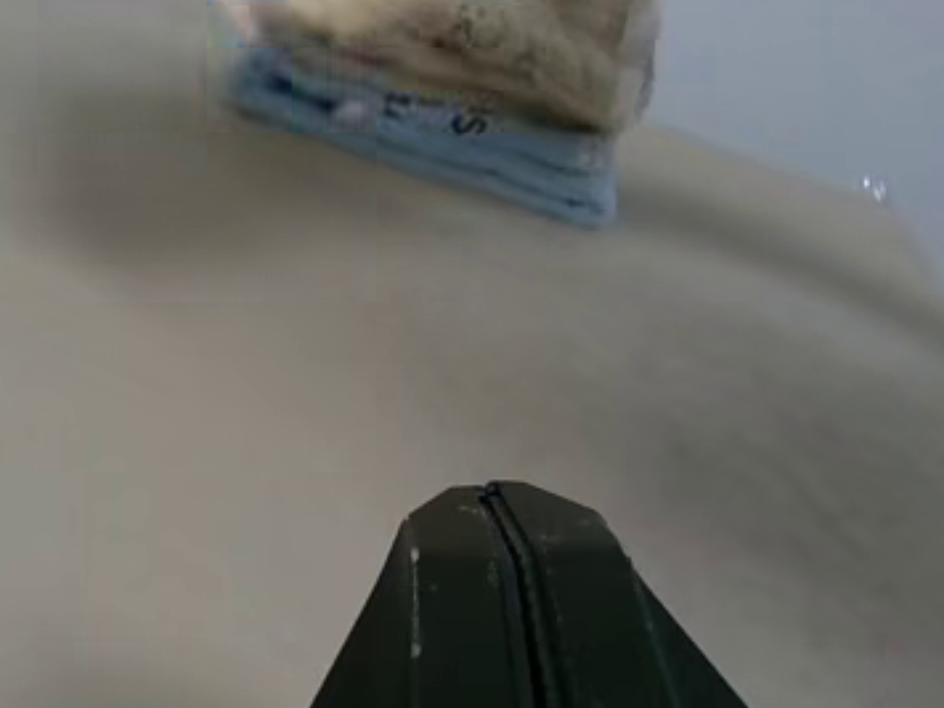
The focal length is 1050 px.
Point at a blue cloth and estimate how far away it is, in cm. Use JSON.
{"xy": [550, 171], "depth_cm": 40.4}
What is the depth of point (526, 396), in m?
0.270
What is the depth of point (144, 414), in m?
0.214
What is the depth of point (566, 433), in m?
0.260
